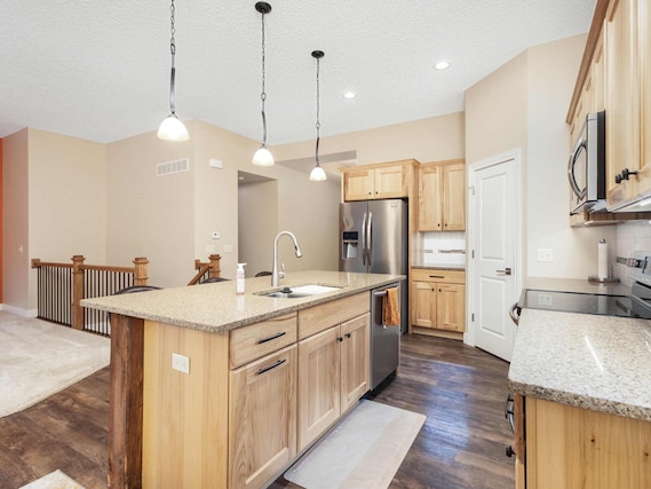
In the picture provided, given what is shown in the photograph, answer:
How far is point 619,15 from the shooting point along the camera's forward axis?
123 centimetres

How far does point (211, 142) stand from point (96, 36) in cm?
217

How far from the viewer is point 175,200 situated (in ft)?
16.6

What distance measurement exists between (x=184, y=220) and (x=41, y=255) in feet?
8.46

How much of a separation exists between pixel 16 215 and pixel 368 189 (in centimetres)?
572

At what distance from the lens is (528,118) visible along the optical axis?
9.87ft

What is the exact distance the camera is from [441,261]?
466 centimetres

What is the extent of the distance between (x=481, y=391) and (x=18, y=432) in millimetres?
3364

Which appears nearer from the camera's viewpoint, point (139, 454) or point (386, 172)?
point (139, 454)

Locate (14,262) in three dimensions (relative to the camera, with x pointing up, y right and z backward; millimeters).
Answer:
(-302, -5133, -5547)

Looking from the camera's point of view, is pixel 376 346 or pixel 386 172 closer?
pixel 376 346

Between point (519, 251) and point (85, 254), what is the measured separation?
22.1 feet

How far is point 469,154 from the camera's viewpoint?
3.80 m

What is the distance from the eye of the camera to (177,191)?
5.05 metres

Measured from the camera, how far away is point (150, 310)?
5.12 ft

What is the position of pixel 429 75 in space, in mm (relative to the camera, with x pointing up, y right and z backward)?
(1839, 1135, -3501)

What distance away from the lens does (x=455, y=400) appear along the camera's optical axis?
255cm

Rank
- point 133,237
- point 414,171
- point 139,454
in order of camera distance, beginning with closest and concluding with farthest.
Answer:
1. point 139,454
2. point 414,171
3. point 133,237

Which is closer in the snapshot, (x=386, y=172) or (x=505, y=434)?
(x=505, y=434)

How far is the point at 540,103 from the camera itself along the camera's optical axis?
2960 mm

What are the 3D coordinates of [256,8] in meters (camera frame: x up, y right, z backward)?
(1.83, -0.53, -2.54)

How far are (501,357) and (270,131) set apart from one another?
4529 mm

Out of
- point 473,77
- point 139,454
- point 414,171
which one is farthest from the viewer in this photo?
point 414,171
